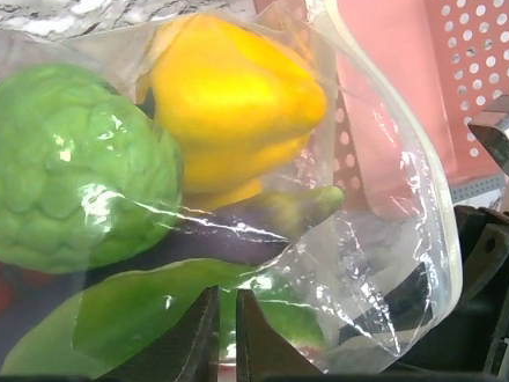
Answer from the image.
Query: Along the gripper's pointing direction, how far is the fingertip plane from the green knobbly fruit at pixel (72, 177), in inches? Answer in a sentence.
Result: The gripper's remaining advance to be level with the green knobbly fruit at pixel (72, 177) is 0.7 in.
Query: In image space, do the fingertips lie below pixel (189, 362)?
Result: No.
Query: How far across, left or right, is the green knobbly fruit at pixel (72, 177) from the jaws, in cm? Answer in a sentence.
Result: To line the gripper up with the green knobbly fruit at pixel (72, 177), it needs to move 4.5 cm left.
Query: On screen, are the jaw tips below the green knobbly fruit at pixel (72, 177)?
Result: Yes.
